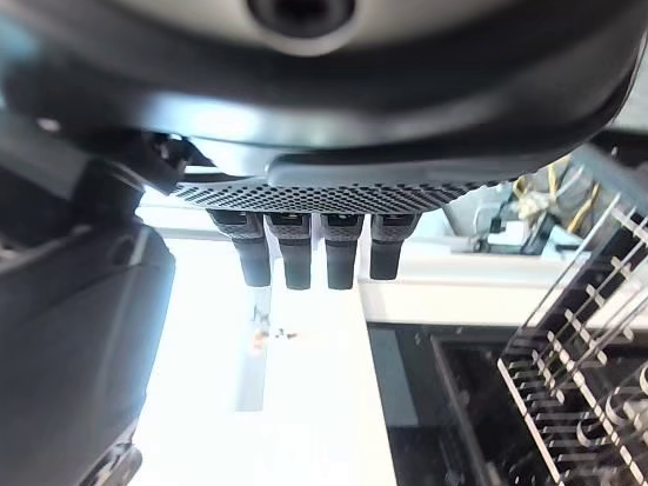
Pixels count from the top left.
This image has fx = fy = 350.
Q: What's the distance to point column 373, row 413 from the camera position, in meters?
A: 0.393m from the camera.
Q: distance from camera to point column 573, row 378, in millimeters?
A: I'd say 476mm.
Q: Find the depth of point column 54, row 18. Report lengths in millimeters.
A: Maybe 42mm.
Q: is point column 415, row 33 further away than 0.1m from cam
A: No
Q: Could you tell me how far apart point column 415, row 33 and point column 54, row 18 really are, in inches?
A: Around 1.6in.
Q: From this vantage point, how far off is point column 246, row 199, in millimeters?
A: It's 93mm away.
